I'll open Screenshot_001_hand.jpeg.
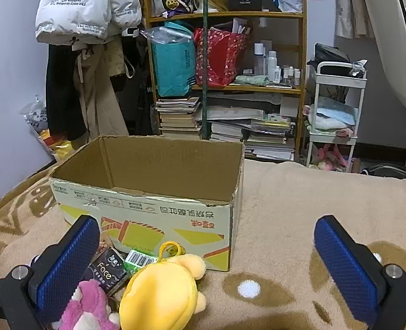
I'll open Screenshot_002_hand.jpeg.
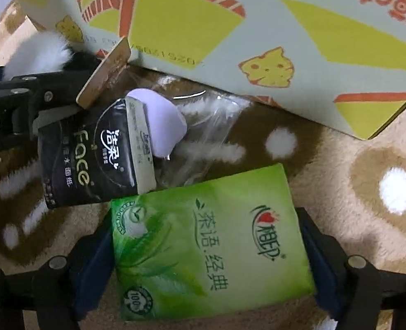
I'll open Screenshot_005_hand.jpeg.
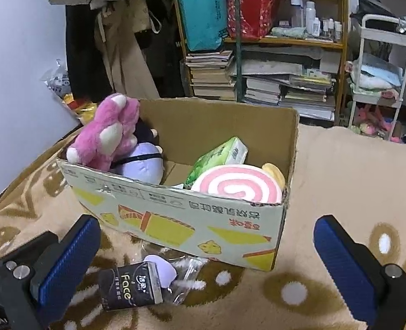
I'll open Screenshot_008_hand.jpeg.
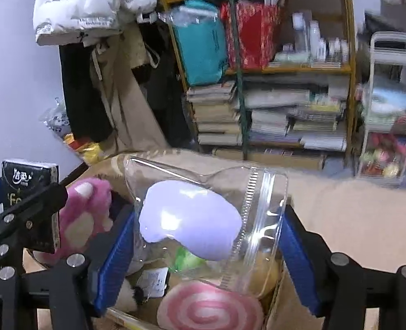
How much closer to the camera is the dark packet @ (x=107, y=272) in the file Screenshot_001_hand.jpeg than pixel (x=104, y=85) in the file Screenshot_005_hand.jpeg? 30.1 inches
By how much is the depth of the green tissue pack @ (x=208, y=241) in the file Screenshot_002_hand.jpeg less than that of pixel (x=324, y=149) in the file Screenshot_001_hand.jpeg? 42.9 inches
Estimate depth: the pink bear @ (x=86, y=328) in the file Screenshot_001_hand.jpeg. 7.6 inches
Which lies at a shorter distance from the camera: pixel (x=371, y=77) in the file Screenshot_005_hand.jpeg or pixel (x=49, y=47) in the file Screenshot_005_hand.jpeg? pixel (x=371, y=77) in the file Screenshot_005_hand.jpeg
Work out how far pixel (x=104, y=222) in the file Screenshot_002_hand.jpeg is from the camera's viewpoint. 3.7 inches
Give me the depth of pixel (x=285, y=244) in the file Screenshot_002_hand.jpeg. 2.9 inches
